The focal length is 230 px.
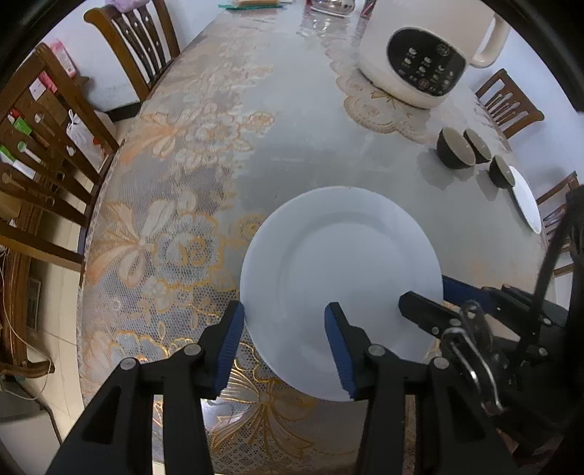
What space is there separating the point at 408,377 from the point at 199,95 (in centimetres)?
31.2

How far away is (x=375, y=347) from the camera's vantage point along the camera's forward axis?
0.249 ft

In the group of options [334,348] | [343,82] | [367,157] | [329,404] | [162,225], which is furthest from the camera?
[343,82]

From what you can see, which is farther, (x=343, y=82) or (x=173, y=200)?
(x=343, y=82)

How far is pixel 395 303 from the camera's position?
5.50 inches

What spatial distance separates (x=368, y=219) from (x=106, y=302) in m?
0.216

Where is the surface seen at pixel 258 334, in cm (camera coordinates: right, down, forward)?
(-1.4, 4.9, 12.4)

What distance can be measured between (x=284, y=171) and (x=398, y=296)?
0.134 meters

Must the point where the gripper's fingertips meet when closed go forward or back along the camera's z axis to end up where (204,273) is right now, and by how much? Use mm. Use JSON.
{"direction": "forward", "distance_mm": 22}

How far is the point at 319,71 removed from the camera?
0.810 ft

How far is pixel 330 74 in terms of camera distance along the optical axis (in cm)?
24.8

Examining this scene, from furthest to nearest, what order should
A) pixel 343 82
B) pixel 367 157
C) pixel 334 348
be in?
pixel 343 82, pixel 367 157, pixel 334 348

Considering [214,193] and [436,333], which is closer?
[436,333]

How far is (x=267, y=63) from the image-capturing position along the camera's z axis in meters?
0.244

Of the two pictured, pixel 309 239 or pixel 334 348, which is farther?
pixel 309 239

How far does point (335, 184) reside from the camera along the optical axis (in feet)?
0.605

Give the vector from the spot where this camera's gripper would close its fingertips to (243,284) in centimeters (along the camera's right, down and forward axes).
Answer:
(-2.3, -1.4, 0.1)

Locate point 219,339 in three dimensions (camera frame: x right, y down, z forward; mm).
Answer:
(-26, 38, 86)

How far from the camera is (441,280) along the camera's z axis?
14.1cm

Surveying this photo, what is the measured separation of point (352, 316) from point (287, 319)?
0.044 m

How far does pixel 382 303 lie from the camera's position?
14.0 cm

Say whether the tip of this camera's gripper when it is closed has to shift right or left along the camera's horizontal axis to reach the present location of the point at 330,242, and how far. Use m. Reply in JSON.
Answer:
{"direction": "right", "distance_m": 0.033}

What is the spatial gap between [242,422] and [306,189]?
18.8 centimetres

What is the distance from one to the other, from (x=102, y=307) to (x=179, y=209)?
107 millimetres

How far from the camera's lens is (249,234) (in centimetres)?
16.4

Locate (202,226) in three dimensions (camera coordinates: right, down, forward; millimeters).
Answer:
(-61, -17, 162)

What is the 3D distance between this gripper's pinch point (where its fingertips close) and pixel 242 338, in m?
0.039
